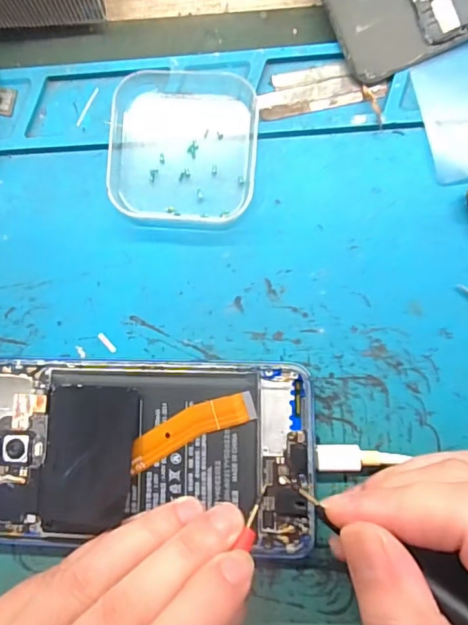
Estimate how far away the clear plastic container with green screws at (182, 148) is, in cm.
22.4
